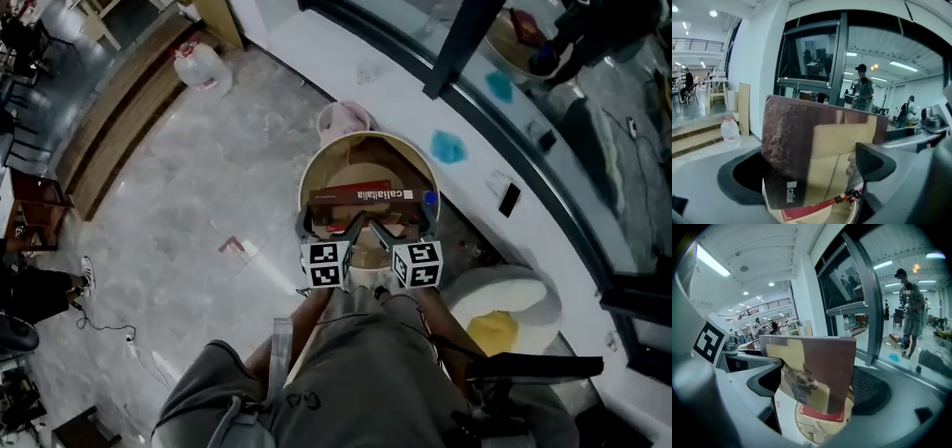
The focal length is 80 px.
Of pixel (763, 72) and pixel (749, 94), which sits deeper in the scene?
a) pixel (749, 94) b) pixel (763, 72)
a
Let me know the depth of pixel (853, 46).
a) 417 centimetres b) 810 centimetres c) 215 centimetres d) 1575 centimetres
c
Find the depth of pixel (766, 44).
a) 235 centimetres b) 133 centimetres c) 413 centimetres d) 76 centimetres
d
Which is at less depth: pixel (820, 71) or pixel (750, 118)?
a) pixel (750, 118) b) pixel (820, 71)
b
What's the distance from my viewpoint to pixel (771, 65)?
a) 95 centimetres b) 43 centimetres
a
Please compute the straight-line distance between pixel (771, 65) and pixel (766, 44).
a) 30 centimetres b) 98 centimetres c) 54 centimetres
a
